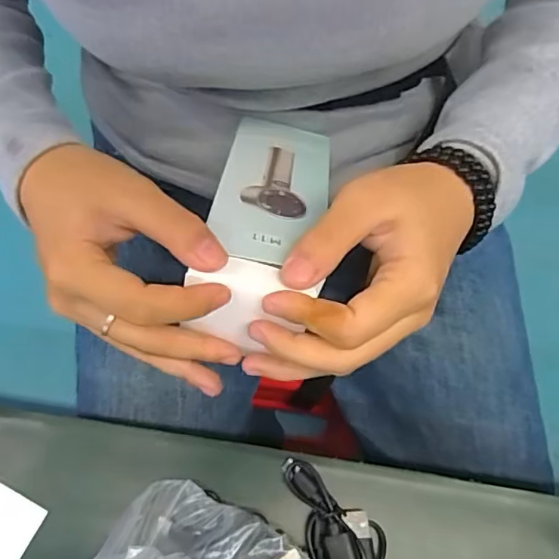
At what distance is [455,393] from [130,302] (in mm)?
333

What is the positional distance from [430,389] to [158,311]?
0.320 m

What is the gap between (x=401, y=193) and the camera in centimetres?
25.4

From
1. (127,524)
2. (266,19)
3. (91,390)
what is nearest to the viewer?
(127,524)

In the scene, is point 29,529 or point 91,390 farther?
point 91,390

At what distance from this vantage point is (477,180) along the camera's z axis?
0.275 metres

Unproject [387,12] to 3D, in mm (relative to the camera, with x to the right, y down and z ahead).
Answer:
(44, -110, 254)

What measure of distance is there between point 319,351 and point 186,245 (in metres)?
0.073

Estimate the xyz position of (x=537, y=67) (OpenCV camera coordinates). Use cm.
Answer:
(12.7, -10.2, 30.4)

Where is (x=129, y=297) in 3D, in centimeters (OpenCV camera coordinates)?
(-6.2, 0.9, 21.9)

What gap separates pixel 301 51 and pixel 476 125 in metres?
0.093

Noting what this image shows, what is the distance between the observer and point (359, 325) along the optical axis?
22.5 cm

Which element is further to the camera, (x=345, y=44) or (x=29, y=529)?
(x=345, y=44)

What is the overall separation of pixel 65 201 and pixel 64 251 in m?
0.031

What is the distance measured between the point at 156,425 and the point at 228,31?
0.902 ft

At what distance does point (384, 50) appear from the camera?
0.278 meters

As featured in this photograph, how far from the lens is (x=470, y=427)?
0.467 meters

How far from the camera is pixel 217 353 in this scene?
0.256 metres

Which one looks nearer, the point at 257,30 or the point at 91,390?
the point at 257,30

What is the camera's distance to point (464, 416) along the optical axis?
46.4 centimetres

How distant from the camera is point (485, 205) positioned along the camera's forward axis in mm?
282

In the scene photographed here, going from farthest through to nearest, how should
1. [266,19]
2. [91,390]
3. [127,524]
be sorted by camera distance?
[91,390] > [266,19] > [127,524]

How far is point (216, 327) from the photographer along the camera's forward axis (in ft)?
0.827
